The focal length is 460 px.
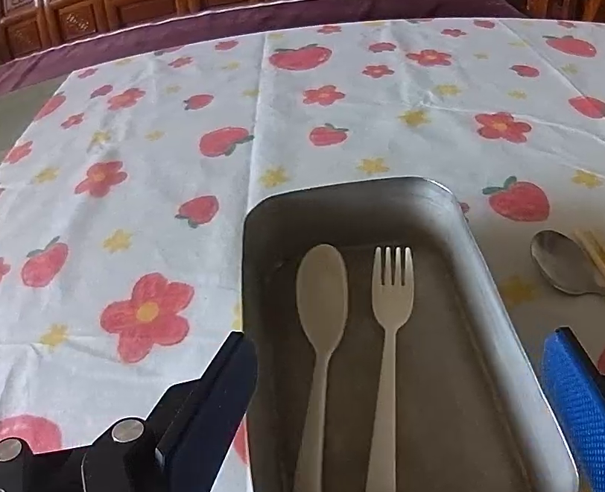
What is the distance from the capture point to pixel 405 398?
0.743ft

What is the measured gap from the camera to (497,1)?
962 millimetres

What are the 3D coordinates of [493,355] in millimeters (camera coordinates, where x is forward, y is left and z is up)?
(217, -96, -58)

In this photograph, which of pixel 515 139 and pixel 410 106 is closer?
pixel 515 139

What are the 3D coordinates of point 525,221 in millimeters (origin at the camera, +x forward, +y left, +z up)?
(302, -159, 16)

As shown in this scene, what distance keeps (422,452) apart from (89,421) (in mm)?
190

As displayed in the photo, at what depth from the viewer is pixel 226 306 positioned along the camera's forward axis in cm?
28.9

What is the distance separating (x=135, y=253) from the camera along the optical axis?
0.333m

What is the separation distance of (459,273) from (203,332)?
0.160 m

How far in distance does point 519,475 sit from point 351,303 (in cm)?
13.8

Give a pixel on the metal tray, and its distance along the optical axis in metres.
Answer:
(500, 307), 0.196 metres

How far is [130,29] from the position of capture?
1127mm

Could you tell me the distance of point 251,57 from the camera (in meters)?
0.562

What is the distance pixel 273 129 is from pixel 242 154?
4.5 cm

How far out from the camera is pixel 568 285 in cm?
25.7

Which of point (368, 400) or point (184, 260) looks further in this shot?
point (184, 260)

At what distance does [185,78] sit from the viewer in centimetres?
54.3

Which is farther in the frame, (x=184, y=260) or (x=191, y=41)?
(x=191, y=41)
